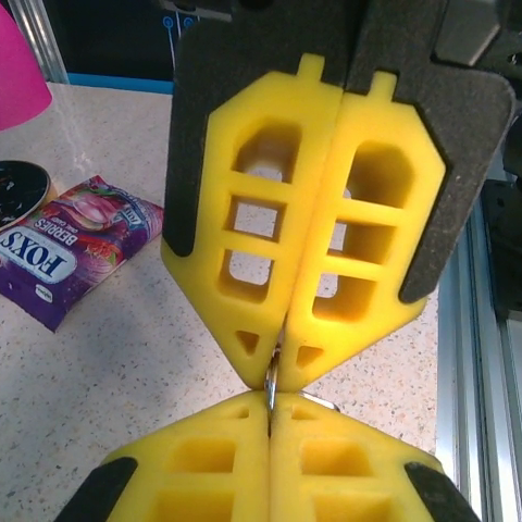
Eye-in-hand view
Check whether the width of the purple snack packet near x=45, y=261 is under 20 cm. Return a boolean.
True

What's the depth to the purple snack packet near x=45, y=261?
37.6 cm

